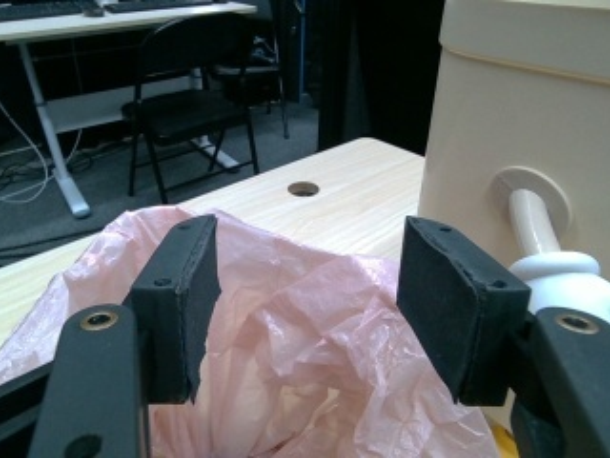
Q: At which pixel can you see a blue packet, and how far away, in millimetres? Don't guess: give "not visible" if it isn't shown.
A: not visible
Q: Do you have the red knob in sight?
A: No
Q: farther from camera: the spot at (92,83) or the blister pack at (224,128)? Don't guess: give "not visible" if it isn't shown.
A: not visible
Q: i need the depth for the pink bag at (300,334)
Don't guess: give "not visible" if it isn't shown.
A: That's 186 mm.
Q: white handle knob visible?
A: Yes
